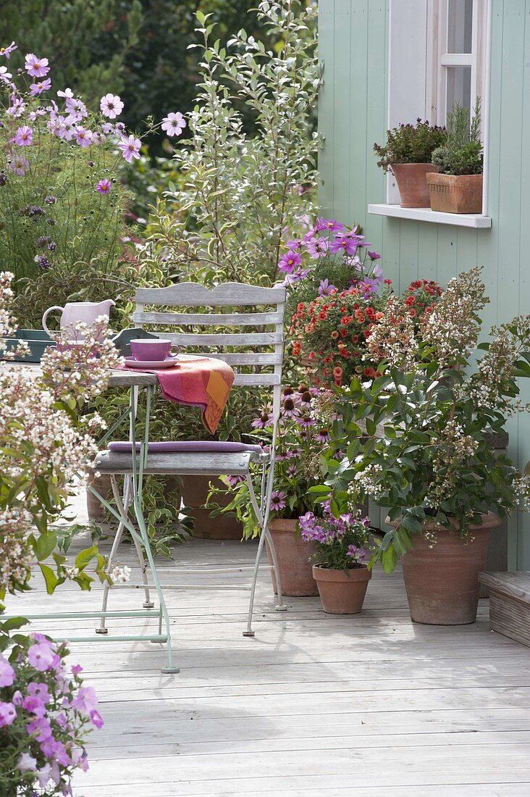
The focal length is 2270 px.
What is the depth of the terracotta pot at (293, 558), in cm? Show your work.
Edge pixels: (286, 518), (302, 597)
Real span ≈ 27.6 cm
Span in the image = √((302 - 286)² + (597 - 518)²) = 81 px
Distance = focal length · real span / span in the image = 2270 · 27.6 / 81 = 773.5 cm
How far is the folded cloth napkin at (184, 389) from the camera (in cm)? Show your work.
Edge pixels: (145, 370), (217, 428)
Real span ≈ 27.0 cm
Span in the image = √((217 - 145)² + (428 - 370)²) = 92 px
Distance = focal length · real span / span in the image = 2270 · 27.0 / 92 = 666.2 cm
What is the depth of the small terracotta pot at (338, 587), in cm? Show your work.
Edge pixels: (313, 577), (371, 577)
Real span ≈ 19.2 cm
Span in the image = 371 - 313 = 58 px
Distance = focal length · real span / span in the image = 2270 · 19.2 / 58 = 751.4 cm
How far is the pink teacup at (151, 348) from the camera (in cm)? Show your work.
Edge pixels: (130, 350), (178, 350)
Real span ≈ 14.4 cm
Span in the image = 178 - 130 = 48 px
Distance = focal length · real span / span in the image = 2270 · 14.4 / 48 = 681.0 cm
